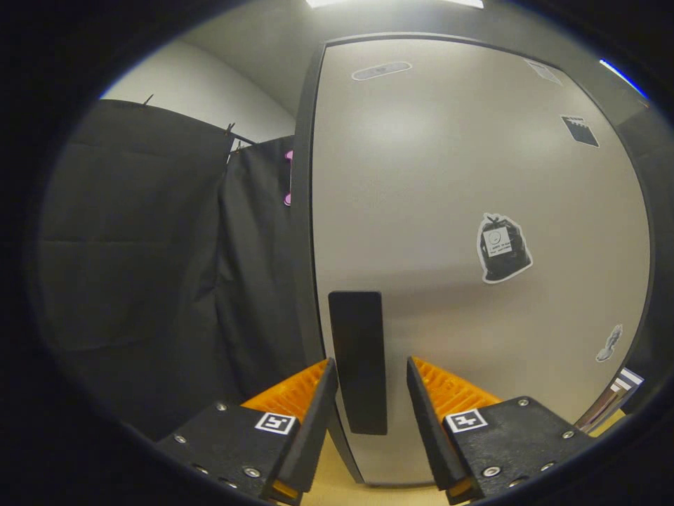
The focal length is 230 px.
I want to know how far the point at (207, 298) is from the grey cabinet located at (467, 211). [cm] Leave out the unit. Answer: 106.5
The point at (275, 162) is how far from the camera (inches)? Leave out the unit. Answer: 44.8
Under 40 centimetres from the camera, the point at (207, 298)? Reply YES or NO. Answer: NO
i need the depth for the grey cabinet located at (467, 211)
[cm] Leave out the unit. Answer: 13.1
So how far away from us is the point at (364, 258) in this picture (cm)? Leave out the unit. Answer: 14.2
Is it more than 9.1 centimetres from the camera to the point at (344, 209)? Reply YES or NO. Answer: YES
